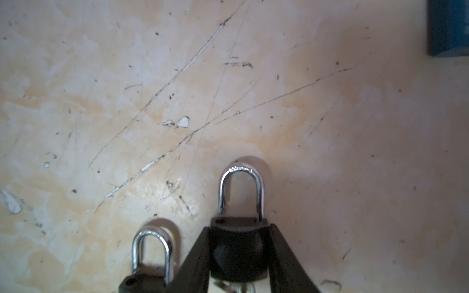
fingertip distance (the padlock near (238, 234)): 0.5 in
